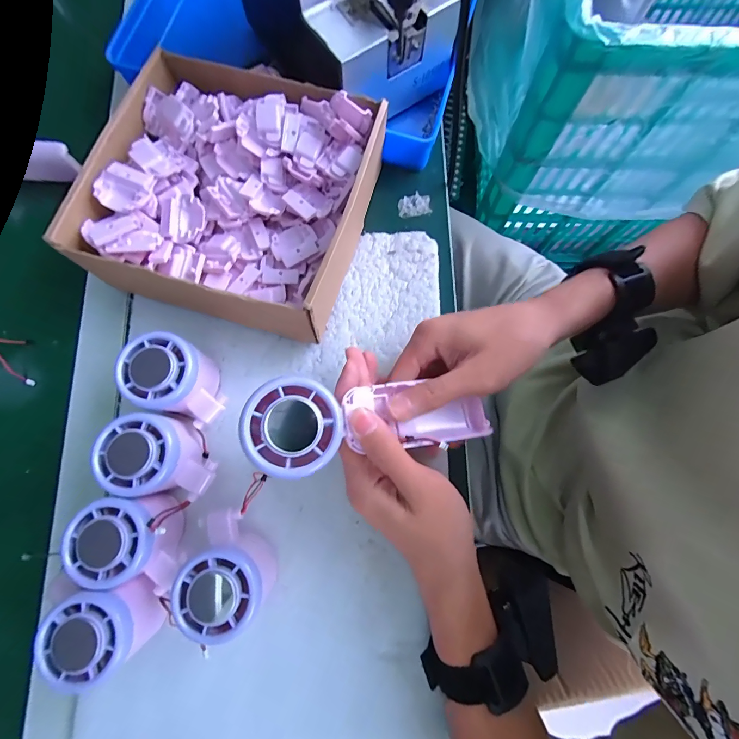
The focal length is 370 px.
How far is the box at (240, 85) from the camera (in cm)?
30.8
